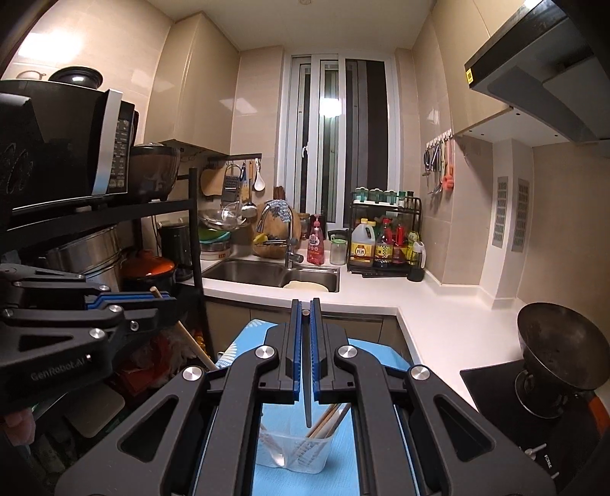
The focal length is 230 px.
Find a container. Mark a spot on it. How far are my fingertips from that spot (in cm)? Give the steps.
Where the fingertips would meet: pixel (306, 314), depth ≈ 12.9 cm
Container: pixel (363, 236), depth ≈ 120.1 cm
Ahead = object depth − fingertip depth = 120.1 − 12.9 = 107.2 cm
Right of the fingertips ≈ 30.6 cm
Down from the fingertips ≈ -10.7 cm
Straight-line distance = √(ahead² + right² + down²) = √(107.2² + 30.6² + (-10.7)²) = 112.0 cm
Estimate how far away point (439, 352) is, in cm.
53.3
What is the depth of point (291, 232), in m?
1.279
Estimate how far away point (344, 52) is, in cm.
117.8
